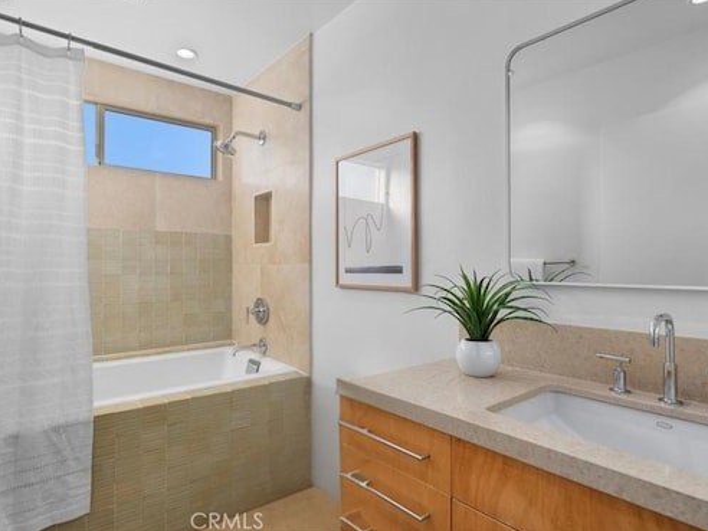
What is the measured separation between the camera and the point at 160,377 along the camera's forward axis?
3002mm

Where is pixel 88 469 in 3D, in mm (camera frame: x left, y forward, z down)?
(1056, 1757, 814)

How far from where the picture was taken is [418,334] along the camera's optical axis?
1.84 m

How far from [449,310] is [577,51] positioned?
97 cm

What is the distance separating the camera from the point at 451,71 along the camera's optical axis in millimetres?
1713

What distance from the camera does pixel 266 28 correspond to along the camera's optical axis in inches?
96.7

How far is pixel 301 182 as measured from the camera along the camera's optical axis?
258 centimetres

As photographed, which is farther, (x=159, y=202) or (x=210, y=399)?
(x=159, y=202)

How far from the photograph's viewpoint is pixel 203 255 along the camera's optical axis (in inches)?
130

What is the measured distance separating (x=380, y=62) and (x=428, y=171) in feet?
2.14

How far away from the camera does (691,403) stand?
106 centimetres

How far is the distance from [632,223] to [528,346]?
1.62 feet

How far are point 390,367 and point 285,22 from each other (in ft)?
6.39

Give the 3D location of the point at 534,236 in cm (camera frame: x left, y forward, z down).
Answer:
(-61, 144, -10)

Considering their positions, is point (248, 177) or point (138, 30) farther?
point (248, 177)

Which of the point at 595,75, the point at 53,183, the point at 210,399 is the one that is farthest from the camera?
the point at 210,399

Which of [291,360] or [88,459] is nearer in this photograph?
[88,459]

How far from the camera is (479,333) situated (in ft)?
4.52

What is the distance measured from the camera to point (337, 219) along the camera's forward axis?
90.4 inches

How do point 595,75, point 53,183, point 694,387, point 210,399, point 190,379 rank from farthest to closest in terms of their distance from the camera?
point 190,379
point 210,399
point 53,183
point 595,75
point 694,387

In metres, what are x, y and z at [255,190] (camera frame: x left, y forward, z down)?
(0.70, 3.10, -0.53)

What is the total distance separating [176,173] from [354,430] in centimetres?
258

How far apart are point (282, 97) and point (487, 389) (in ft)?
7.43
